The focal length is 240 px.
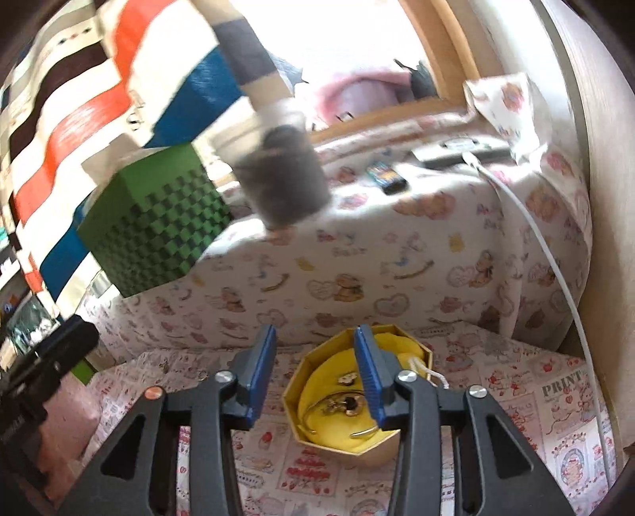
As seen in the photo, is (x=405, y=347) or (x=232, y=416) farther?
(x=405, y=347)

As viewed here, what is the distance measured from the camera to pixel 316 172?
0.678 feet

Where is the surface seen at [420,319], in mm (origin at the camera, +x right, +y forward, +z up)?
(109, 232, -54)

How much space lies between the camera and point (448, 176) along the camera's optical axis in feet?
0.529

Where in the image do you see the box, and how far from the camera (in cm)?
(299, 391), 19.7 cm

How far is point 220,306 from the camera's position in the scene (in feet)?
0.893

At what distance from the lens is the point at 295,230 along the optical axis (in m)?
0.202

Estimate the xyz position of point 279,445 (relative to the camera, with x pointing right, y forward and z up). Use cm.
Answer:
(-3.3, 17.9, -16.3)

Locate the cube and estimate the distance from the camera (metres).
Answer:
[153,222], 0.195 metres

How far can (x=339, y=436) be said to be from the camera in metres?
0.142

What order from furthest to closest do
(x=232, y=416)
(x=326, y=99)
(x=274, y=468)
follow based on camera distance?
1. (x=326, y=99)
2. (x=274, y=468)
3. (x=232, y=416)

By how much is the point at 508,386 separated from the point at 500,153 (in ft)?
0.677

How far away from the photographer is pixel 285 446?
176 millimetres

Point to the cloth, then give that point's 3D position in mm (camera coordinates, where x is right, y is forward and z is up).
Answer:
(437,278), at (106, 194, -9)

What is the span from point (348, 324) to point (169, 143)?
328 millimetres

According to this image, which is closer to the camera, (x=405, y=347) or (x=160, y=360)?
(x=405, y=347)

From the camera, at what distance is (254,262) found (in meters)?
0.225

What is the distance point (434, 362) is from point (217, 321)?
0.258m

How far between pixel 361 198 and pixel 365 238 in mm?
38

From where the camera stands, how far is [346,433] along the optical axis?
14.5 cm
